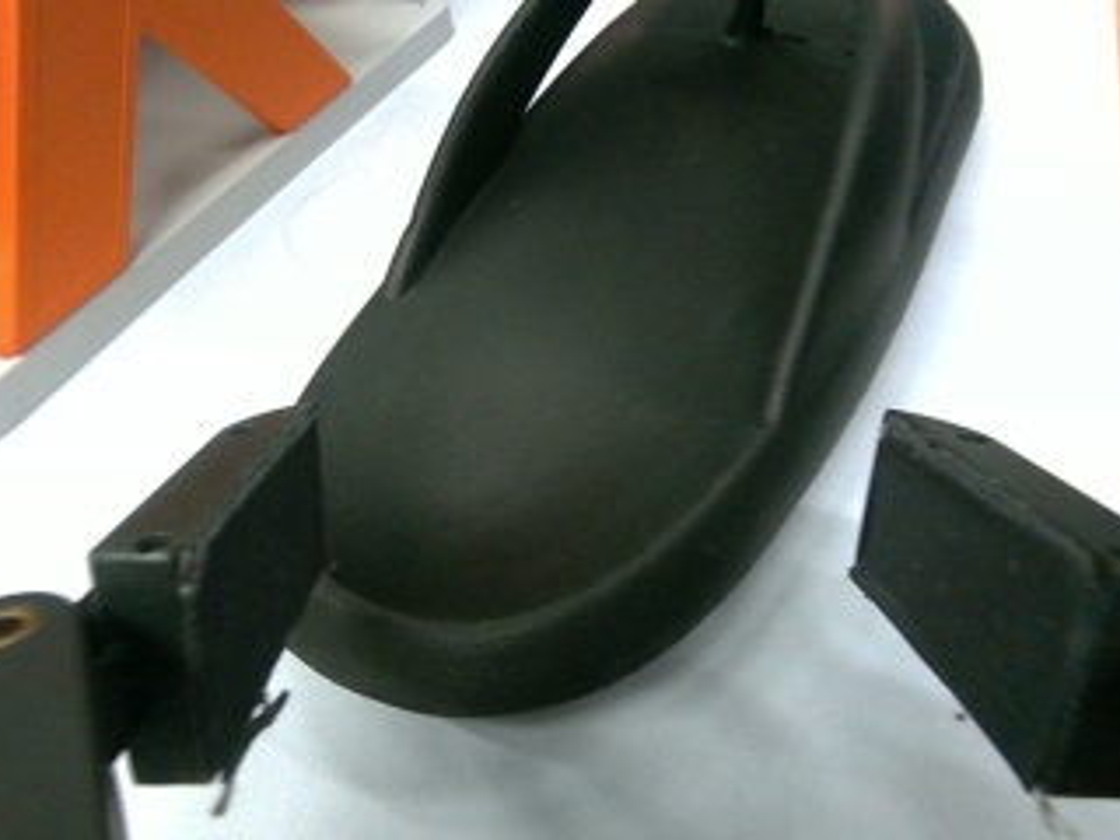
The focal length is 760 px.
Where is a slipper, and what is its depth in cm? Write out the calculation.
Location: (593, 376)
Edge pixels: (414, 221), (830, 444)
Apparent span = √((830 - 414)² + (444 - 221)²) = 472 px
Physical span ≈ 9.4 cm
Depth = focal length × physical span / apparent span = 760 × 9.4 / 472 = 15.1 cm
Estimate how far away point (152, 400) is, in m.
0.179
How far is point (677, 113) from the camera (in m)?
0.207
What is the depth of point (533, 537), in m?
0.118
